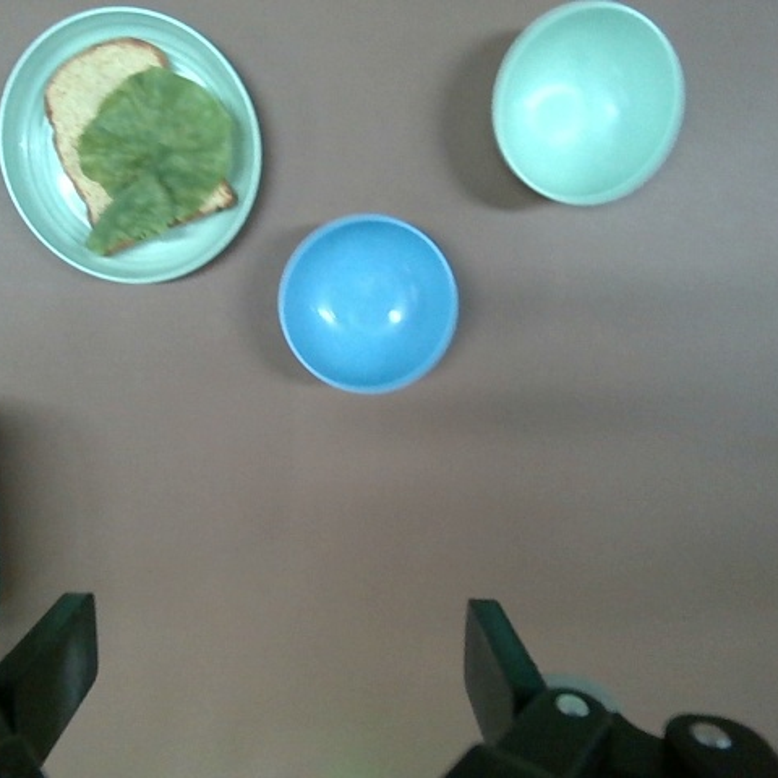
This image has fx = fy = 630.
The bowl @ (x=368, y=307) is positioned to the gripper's right.
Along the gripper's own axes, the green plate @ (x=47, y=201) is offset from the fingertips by 21 centimetres left, 19 centimetres up and 35 centimetres forward.
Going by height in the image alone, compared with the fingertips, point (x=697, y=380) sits higher.
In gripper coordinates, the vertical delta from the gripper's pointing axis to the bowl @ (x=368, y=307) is 10 centimetres up.
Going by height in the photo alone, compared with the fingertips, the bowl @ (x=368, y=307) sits higher.
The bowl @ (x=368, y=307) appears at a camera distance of 52 centimetres.
